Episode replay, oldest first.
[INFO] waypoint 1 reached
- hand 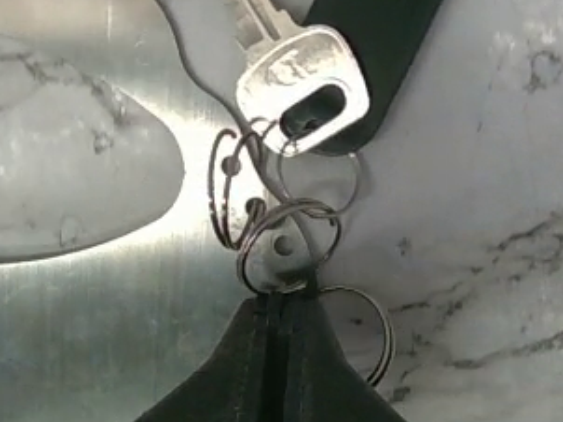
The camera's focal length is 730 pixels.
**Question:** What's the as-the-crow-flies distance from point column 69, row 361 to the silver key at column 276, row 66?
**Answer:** About 83 millimeters apart.

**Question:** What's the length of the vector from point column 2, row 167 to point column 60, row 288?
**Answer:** I'd say 29 millimeters.

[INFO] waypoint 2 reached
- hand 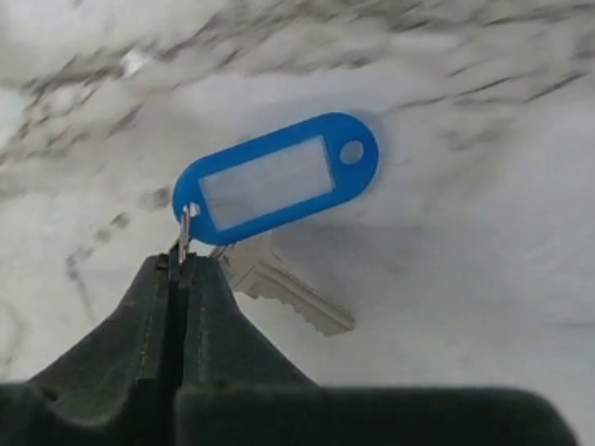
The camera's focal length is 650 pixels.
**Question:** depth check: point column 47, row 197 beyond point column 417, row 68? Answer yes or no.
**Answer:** yes

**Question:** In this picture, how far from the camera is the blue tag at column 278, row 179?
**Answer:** It's roughly 156 millimeters from the lens.

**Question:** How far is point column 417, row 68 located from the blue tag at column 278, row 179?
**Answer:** approx 41 millimeters

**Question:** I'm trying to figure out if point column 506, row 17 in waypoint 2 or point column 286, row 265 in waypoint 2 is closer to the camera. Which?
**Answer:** Pretty sure it's point column 506, row 17 in waypoint 2.

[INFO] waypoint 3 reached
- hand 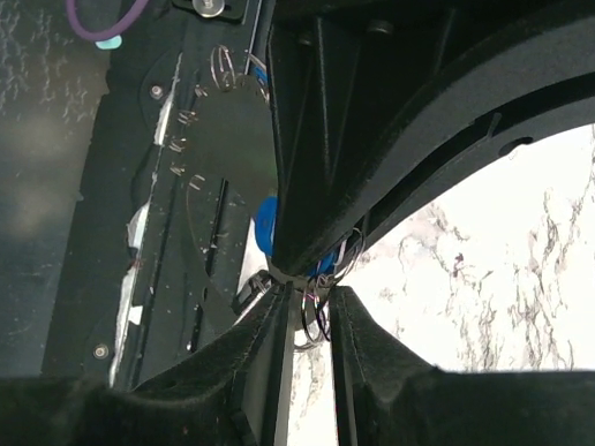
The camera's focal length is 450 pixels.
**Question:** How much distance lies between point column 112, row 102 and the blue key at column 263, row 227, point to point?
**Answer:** Looks like 322 millimeters.

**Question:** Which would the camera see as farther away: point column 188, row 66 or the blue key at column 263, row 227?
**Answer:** That would be point column 188, row 66.

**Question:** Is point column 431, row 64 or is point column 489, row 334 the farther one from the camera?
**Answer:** Point column 489, row 334 sits farther back.

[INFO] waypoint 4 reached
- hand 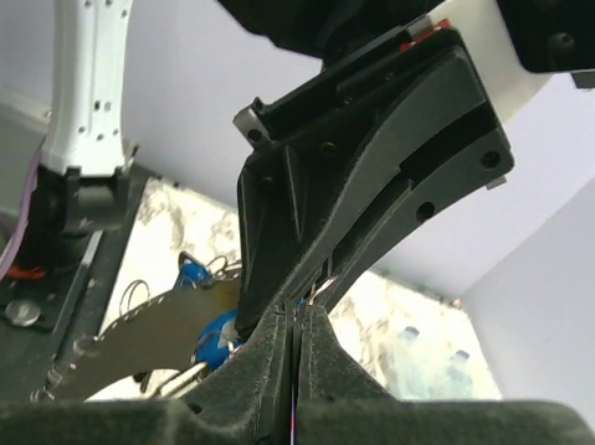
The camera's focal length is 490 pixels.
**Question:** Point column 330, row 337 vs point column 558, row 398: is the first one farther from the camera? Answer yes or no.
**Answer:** no

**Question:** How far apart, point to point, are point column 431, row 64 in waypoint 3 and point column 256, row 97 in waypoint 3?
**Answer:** Roughly 123 millimeters in a straight line.

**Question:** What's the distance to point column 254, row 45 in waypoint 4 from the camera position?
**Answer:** 717 millimeters from the camera.

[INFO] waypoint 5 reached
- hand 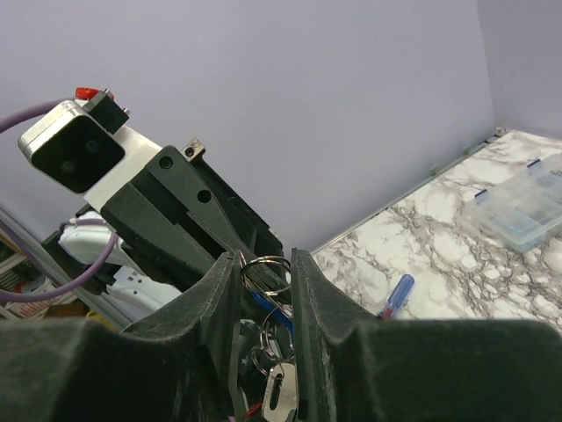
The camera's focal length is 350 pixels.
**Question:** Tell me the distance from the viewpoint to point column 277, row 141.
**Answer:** Looks like 736 millimeters.

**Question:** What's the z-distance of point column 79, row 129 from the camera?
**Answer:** Around 193 millimeters.

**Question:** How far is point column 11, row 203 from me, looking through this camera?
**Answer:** About 634 millimeters from the camera.

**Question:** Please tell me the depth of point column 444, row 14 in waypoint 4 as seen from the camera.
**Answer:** The camera is 183 millimeters from point column 444, row 14 in waypoint 4.

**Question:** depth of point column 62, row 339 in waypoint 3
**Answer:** 404 millimeters from the camera.

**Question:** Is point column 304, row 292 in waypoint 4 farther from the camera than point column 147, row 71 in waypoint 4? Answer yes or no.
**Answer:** no

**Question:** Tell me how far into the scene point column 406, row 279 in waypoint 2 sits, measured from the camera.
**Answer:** Maybe 168 millimeters.

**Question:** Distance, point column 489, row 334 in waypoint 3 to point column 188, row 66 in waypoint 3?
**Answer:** Somewhere around 392 millimeters.

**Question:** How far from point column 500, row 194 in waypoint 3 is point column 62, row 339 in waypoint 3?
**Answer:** About 435 millimeters.

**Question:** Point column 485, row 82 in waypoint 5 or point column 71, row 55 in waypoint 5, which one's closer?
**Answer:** Point column 71, row 55 in waypoint 5 is the nearer one.

